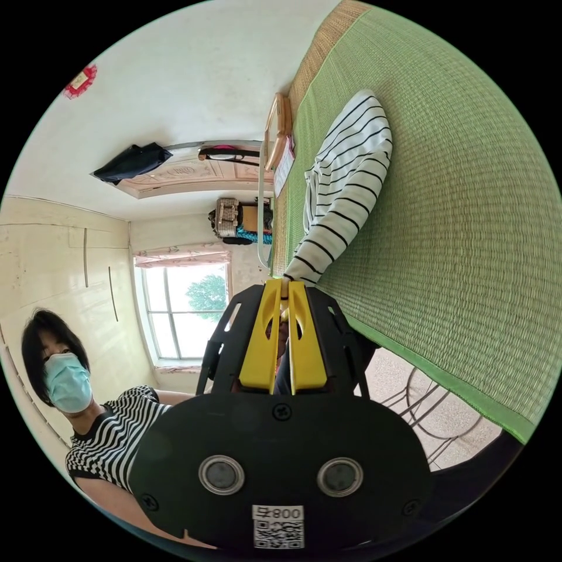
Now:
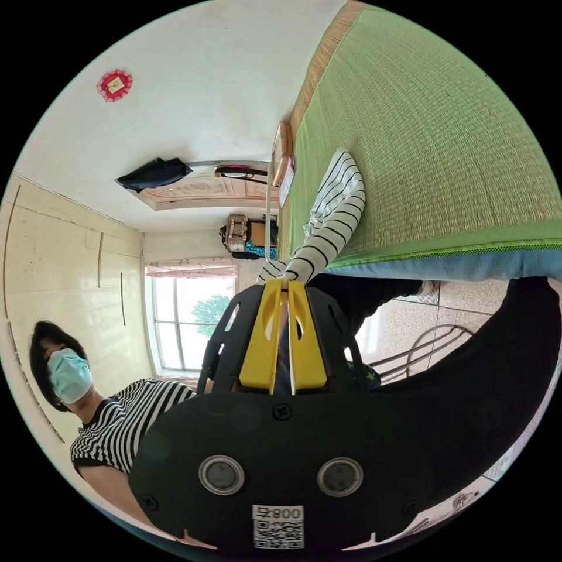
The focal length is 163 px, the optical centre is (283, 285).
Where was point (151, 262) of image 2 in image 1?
[140, 252]
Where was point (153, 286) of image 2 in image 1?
[143, 276]
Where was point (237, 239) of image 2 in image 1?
[227, 224]
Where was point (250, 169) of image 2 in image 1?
[239, 150]
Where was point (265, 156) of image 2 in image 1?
[257, 135]
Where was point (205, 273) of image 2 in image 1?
[195, 260]
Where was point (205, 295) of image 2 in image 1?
[197, 283]
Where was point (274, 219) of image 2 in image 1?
[267, 202]
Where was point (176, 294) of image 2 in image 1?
[167, 283]
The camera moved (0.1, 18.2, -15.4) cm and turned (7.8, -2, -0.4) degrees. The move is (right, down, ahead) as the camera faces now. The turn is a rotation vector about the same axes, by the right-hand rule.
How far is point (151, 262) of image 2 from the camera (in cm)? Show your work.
Match in image 1: (140, 252)
Lens distortion: too large to triangulate
Depth ≈ 326.4 cm
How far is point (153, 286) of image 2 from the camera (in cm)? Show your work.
Match in image 1: (143, 276)
Lens distortion: too large to triangulate
Depth ≈ 352.2 cm
